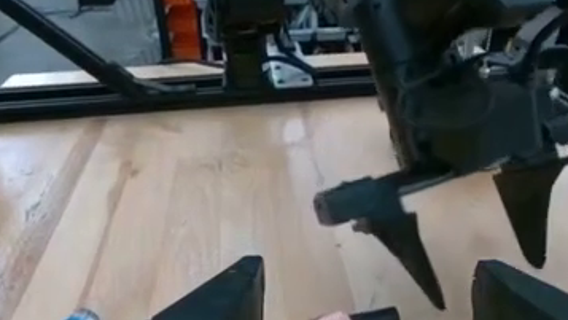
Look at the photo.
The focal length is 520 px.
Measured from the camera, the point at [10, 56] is 349 cm away.
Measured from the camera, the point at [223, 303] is 8 cm away.
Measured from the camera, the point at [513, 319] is 8 cm away.
